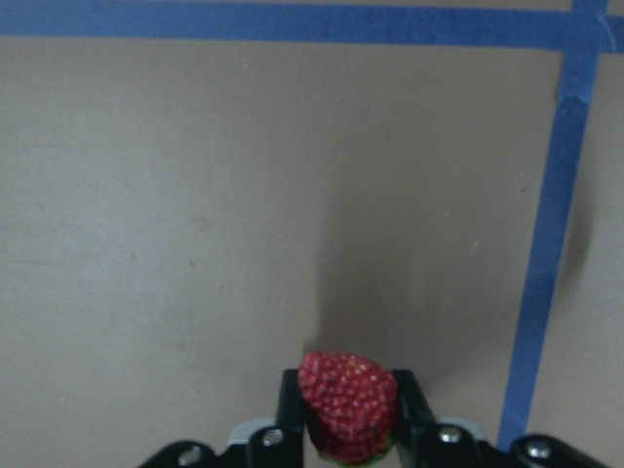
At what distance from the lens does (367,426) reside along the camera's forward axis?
128 mm

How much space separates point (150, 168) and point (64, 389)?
0.09m

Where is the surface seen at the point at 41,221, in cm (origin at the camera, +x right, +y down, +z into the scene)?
(-9.0, -0.5, 14.9)

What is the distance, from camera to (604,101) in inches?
5.26

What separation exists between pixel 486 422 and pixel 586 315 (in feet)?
0.17

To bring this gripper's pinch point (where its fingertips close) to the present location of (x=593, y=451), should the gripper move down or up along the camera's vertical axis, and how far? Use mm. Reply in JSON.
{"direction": "down", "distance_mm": 24}

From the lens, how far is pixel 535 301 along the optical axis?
15.3 centimetres

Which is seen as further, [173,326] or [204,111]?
[173,326]

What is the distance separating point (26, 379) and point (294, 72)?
0.481 ft

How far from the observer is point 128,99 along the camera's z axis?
0.449 ft

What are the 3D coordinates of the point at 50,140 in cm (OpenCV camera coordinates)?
(-8.2, -3.0, 14.1)

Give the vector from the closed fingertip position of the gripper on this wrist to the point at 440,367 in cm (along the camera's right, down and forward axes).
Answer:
(3.3, -1.1, 0.1)

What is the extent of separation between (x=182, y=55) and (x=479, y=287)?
119 millimetres

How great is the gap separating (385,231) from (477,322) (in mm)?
46

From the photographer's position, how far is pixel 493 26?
129mm

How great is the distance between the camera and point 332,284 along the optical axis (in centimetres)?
15.3

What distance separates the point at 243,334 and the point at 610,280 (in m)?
0.13

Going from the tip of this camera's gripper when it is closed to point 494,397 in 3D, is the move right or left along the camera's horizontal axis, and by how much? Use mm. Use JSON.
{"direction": "right", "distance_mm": 54}

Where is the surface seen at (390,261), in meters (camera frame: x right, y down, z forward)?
(0.026, 0.009, 0.150)

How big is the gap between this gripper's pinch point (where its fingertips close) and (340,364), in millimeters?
30

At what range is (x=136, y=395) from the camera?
0.17 meters

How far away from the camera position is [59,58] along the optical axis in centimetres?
13.4

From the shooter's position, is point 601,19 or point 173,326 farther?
point 173,326

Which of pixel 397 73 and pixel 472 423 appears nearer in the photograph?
pixel 397 73

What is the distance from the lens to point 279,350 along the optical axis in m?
0.16
